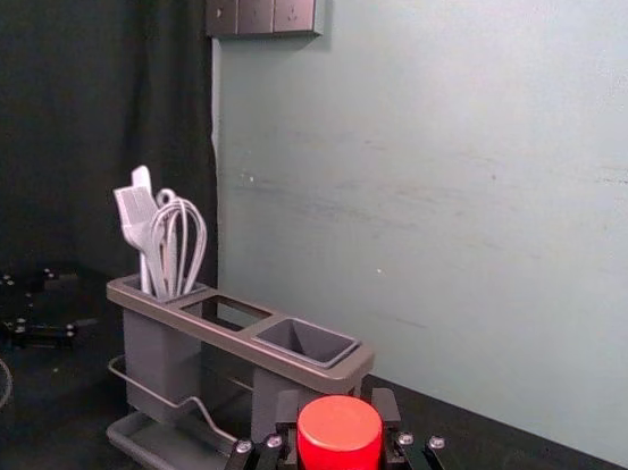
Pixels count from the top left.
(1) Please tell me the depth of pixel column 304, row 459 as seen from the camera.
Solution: Approx. 13.1 centimeters.
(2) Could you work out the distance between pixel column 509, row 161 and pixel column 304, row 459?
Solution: Approx. 69.4 centimeters.
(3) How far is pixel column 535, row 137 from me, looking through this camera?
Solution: Approx. 69.7 centimeters.
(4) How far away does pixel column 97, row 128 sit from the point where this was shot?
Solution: Approx. 85.7 centimeters.
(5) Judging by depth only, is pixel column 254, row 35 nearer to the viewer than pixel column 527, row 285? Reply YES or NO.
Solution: NO.
